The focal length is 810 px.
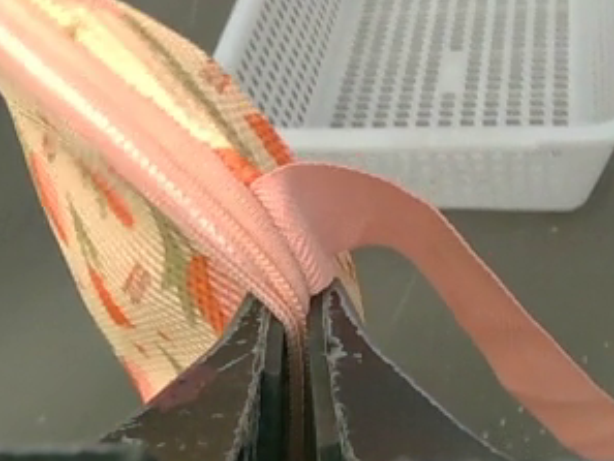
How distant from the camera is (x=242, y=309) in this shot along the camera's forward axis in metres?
0.124

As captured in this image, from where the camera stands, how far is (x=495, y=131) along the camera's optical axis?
41.5 cm

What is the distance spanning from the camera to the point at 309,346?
110 mm

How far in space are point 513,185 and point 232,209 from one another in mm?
372

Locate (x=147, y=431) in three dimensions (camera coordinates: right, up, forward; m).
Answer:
(-0.016, -0.020, 0.082)

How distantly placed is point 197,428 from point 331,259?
5.6 cm

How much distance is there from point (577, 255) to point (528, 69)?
0.170 metres

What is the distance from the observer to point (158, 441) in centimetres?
7.8

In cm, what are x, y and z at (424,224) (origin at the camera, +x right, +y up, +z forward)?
(2.3, 0.1, 15.6)

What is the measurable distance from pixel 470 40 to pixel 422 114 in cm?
8.8

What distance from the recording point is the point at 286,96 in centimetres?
57.1

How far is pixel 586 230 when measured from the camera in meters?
0.493

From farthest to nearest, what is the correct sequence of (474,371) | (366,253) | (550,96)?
(550,96) > (366,253) > (474,371)

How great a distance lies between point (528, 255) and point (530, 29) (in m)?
0.216

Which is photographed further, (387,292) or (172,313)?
(387,292)

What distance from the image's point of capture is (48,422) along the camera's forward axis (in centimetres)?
49.2

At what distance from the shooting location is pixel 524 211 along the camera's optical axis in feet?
1.674

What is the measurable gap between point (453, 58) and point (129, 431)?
0.568 metres

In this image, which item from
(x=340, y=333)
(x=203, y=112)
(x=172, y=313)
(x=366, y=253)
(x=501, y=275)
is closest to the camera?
(x=340, y=333)

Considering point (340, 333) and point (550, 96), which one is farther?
point (550, 96)

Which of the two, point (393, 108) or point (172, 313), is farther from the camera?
point (393, 108)

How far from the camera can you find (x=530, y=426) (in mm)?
423

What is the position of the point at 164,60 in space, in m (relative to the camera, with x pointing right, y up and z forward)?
(-0.024, 0.029, 0.139)
